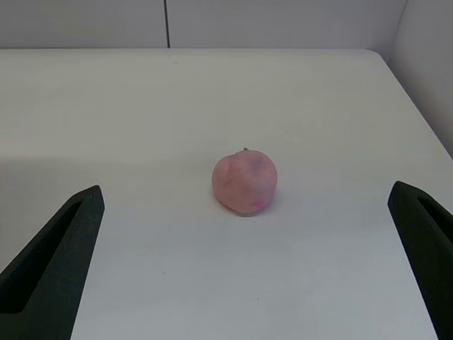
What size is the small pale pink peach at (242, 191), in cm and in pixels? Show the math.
True size ≈ 6.7 cm
Edges: (238, 215), (249, 150)
Apparent size = sqrt((249 - 238)^2 + (215 - 150)^2) = 66 px
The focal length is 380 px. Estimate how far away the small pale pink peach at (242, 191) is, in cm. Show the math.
Depth = focal length * true size / apparent size = 380 * 6.7 / 66 = 38.6 cm
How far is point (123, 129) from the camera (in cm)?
51.4
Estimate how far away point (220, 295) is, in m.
0.326
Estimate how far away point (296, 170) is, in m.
0.443
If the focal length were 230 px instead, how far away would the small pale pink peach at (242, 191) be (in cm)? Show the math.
Depth = focal length * true size / apparent size = 230 * 6.7 / 66 = 23.3 cm
